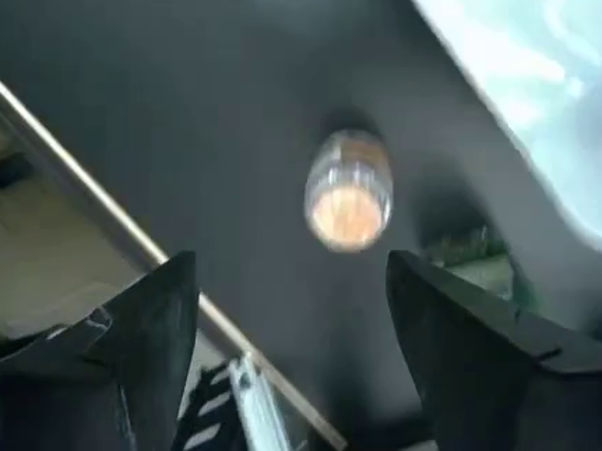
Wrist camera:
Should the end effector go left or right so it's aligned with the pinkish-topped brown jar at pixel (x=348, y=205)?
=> right
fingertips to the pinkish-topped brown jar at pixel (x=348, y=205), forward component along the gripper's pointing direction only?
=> 3 in
